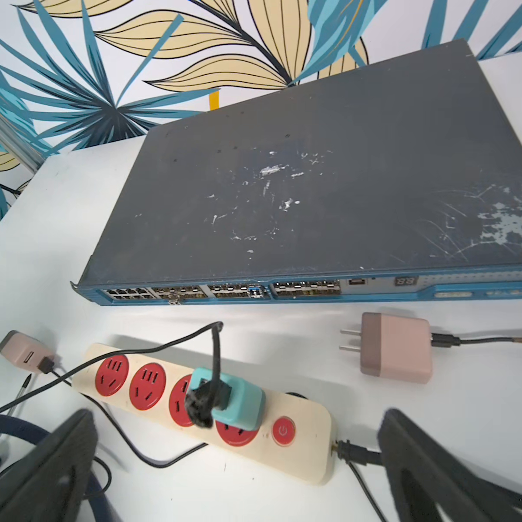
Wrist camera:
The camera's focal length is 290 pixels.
For pointing straight at the red button located at (284, 426), is the needed shift up or down in the camera frame?

down

How far am I from the pinkish-beige plug adapter located at (395, 352), measured at the fingertips, in cm? Roughly is fine.

16

How much reach is still needed along the approach axis to get level with the red button located at (284, 426), in cm? Roughly is fine.

7

side-to-side offset of the red button located at (284, 426) from fingertips
Report lengths in cm. Roughly is fine. Use signs: + is right.

+3

